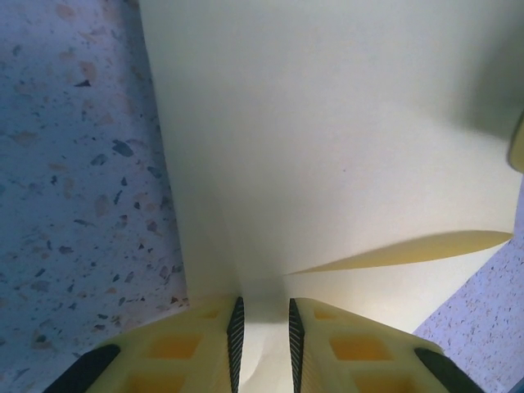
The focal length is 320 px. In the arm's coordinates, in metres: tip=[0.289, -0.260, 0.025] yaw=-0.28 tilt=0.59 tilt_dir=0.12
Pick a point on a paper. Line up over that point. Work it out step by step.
Paper: at (321, 145)
Going straight down, the gripper lands at: (245, 292)
Error right in the image ~ 0.028 m
Error up in the image ~ 0.047 m
Image right, in the arm's axes = (cos(yaw), sin(yaw)) = (cos(-0.28), sin(-0.28)) = (0.961, -0.276)
Image up, in the arm's axes = (-sin(yaw), cos(yaw)) = (0.276, 0.961)
Move = error right * image right + error up * image up = 0.028 * (0.961, -0.276) + 0.047 * (0.276, 0.961) = (0.040, 0.037) m
New position = tip + move = (0.289, -0.260) + (0.040, 0.037) = (0.329, -0.223) m
Length of the move = sqrt(0.040**2 + 0.037**2) = 0.054 m
Lined up to begin with (within 0.02 m)? 0.054 >= 0.02, so no
